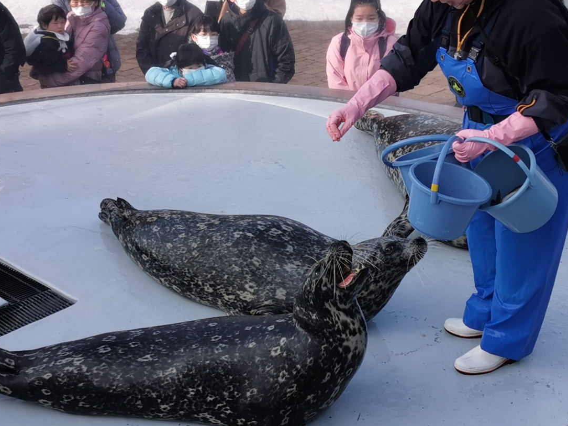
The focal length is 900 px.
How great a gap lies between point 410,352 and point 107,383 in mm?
1266

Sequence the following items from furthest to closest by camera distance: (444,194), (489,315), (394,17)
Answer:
(394,17)
(489,315)
(444,194)

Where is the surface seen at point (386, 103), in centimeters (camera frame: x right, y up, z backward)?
(74, 79, -656)

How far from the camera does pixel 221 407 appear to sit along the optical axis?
320cm

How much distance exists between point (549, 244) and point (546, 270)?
120 millimetres

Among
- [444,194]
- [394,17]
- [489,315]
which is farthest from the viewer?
[394,17]

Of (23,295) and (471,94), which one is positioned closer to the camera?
(471,94)

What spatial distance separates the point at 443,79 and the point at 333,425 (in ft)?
11.5

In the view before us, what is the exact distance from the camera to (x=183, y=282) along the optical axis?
13.4 ft

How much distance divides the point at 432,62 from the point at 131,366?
1680mm

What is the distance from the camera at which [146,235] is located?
4.31 meters

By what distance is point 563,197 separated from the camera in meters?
3.28

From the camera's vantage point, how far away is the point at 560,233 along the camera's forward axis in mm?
3332

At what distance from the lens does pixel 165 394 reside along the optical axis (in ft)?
10.6

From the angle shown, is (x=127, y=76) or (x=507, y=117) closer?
(x=507, y=117)

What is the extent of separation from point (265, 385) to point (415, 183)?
2.84 feet

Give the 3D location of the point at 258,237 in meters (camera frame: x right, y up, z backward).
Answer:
(-0.11, -0.11, -4.00)

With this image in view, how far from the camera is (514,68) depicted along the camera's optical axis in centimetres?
310

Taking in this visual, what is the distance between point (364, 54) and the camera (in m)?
6.51

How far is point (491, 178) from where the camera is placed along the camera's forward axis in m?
3.28

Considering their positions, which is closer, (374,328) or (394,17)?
(374,328)

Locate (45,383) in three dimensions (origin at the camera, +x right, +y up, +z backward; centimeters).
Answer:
(-89, -64, -332)

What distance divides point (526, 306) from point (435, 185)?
79 centimetres
